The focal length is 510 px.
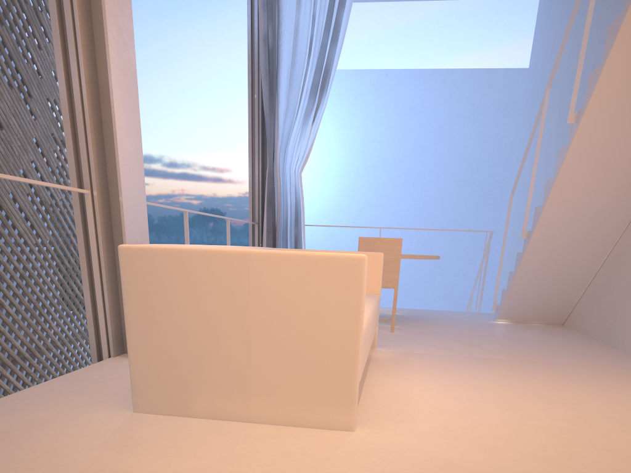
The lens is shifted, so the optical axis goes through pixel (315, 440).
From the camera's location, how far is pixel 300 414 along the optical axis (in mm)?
1063

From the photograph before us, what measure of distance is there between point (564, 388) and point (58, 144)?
4.22 m

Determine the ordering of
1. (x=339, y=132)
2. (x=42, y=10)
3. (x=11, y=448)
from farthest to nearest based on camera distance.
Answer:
(x=339, y=132) → (x=42, y=10) → (x=11, y=448)

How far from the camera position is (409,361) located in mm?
1752

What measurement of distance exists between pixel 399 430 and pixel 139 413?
0.57 m

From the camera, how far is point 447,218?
860 centimetres

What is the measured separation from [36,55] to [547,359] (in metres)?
4.08

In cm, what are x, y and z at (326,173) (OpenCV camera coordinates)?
(18, -455, 865)

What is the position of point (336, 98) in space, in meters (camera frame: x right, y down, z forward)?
(0.35, -5.56, 8.24)

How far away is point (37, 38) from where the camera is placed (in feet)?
11.7

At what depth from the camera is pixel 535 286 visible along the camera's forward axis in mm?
2570

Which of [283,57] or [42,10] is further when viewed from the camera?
[42,10]

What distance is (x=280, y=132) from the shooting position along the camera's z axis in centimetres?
302

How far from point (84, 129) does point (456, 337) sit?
1.60 metres

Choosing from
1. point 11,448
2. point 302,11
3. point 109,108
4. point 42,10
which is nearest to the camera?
point 11,448

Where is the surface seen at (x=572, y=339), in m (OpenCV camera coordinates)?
(1.21, -0.48, 2.38)

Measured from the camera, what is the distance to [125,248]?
1.00 meters

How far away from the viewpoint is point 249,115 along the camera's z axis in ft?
9.79

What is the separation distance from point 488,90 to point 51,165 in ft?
23.2

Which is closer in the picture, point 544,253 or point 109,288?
point 109,288

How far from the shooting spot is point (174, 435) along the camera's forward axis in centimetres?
100

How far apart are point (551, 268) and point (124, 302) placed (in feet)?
7.01

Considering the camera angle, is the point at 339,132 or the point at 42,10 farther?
the point at 339,132
